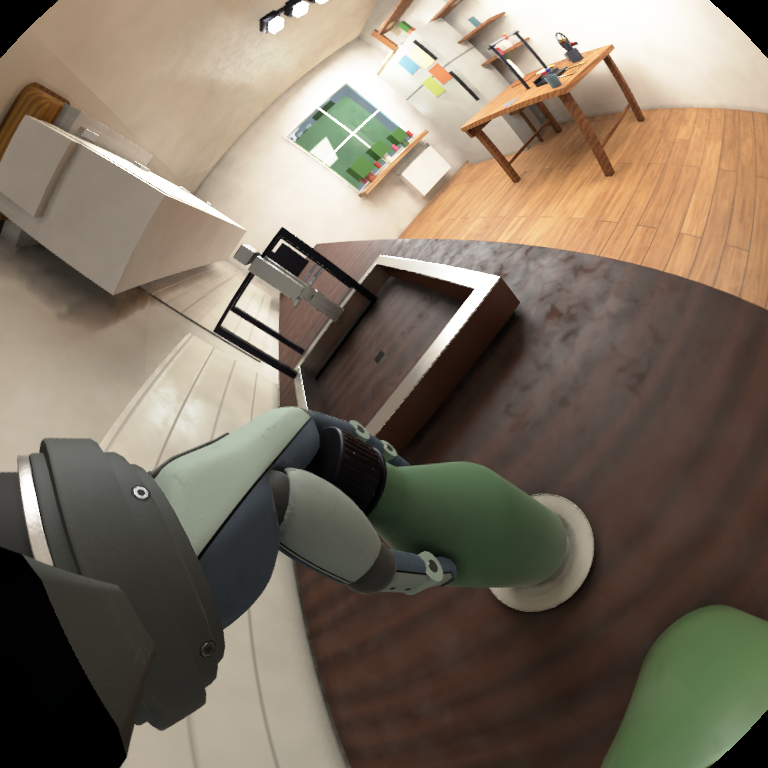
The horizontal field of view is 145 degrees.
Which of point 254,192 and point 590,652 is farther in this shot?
point 254,192

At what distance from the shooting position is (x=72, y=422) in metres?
0.416

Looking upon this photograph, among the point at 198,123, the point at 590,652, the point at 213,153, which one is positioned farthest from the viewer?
the point at 213,153

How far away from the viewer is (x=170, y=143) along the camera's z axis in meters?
1.528

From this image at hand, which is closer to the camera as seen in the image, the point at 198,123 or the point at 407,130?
the point at 198,123

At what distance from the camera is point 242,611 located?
5.1 centimetres

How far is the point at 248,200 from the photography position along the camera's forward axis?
3.132 m

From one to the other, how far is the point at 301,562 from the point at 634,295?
386 mm

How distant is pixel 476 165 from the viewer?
10.855 feet

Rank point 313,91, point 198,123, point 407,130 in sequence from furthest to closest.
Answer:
point 407,130
point 313,91
point 198,123

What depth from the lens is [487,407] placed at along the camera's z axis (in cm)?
35.7

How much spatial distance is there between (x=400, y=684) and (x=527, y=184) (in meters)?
3.185

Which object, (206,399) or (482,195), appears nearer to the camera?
(206,399)

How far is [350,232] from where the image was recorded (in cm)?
376.1

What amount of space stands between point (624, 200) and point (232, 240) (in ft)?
9.725

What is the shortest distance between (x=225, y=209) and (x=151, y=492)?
427.8cm

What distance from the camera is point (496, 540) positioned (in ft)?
0.395

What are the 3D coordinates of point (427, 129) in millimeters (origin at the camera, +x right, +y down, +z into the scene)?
(639, -3741, 3327)

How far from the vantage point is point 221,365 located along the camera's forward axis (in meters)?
0.962

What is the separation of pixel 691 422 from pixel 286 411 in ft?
0.995

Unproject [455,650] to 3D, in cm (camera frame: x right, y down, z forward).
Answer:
(7.2, 26.8, 21.6)

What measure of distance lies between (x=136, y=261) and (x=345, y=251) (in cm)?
107.4

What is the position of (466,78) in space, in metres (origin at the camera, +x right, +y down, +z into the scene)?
(0.856, -3.168, 1.913)
